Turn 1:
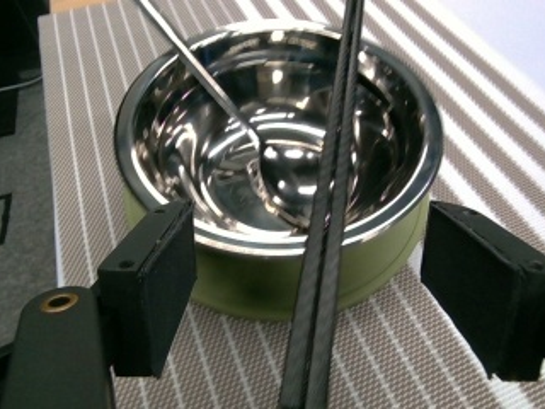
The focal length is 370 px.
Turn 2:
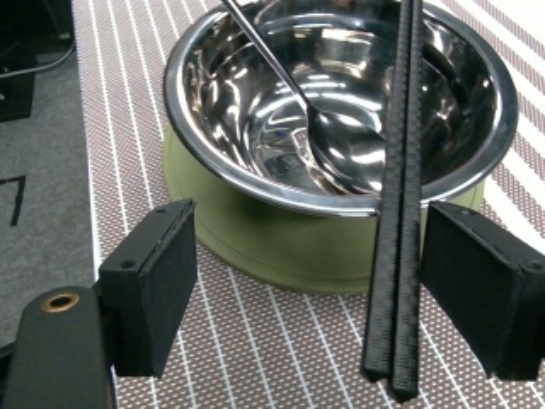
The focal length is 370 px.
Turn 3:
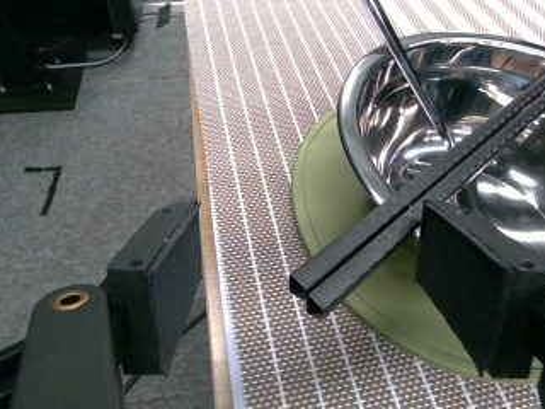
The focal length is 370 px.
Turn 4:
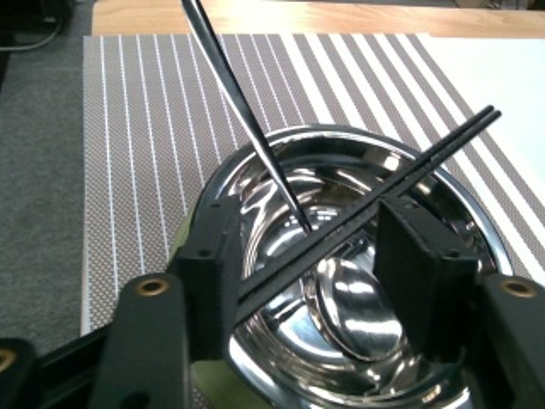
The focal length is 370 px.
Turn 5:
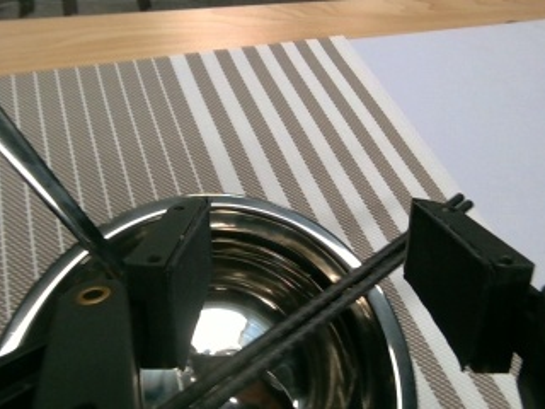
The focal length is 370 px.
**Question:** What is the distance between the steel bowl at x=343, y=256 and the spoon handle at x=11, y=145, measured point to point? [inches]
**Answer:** 5.0 inches.

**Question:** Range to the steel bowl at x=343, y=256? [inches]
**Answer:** 5.9 inches.

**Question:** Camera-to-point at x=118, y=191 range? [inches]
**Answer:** 8.3 inches.

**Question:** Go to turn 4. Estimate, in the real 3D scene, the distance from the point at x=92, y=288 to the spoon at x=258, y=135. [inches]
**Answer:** 4.2 inches.

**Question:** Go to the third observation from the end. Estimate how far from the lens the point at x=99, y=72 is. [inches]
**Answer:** 50.7 inches.

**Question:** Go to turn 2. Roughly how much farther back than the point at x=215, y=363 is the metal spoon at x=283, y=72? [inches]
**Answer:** 1.5 inches.

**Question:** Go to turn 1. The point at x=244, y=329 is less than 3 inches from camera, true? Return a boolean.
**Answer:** False

